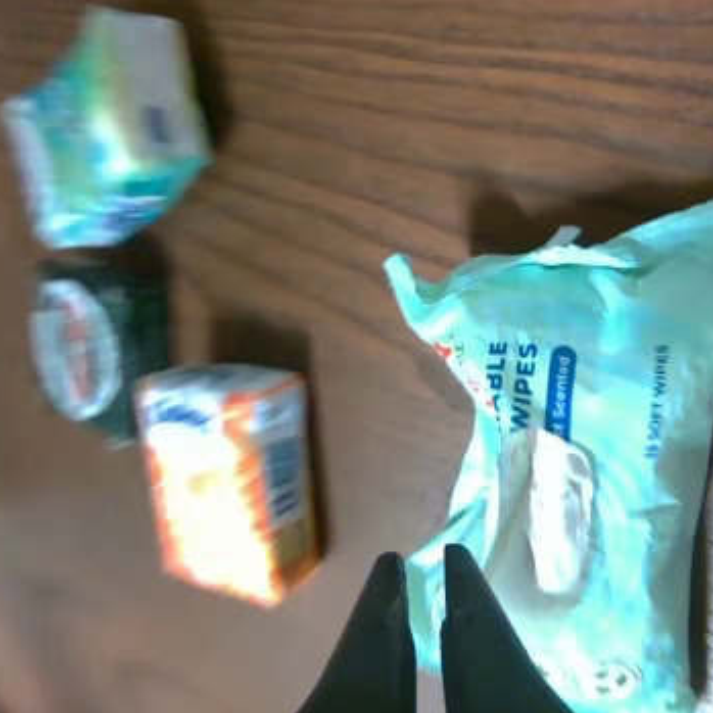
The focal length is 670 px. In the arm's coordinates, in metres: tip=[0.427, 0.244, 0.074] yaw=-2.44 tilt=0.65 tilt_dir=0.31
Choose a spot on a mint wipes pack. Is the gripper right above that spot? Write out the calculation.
Mint wipes pack: at (579, 334)
Where the gripper would land: (525, 512)
Offset right in the image ≈ 0.004 m
Offset up in the image ≈ 0.033 m
Image right, in the arm's axes = (cos(yaw), sin(yaw)) = (cos(-2.44), sin(-2.44)) = (-0.764, -0.645)
Image up, in the arm's axes = (-sin(yaw), cos(yaw)) = (0.645, -0.764)
Move = offset right * image right + offset up * image up = 0.004 * (-0.764, -0.645) + 0.033 * (0.645, -0.764) = (0.018, -0.028) m
Goal = tip + move = (0.427, 0.244) + (0.018, -0.028) = (0.445, 0.216) m
Length of the move = sqrt(0.018^2 + (-0.028)^2) = 0.033 m
Lined up (within 0.02 m)? 0.033 >= 0.02, so no
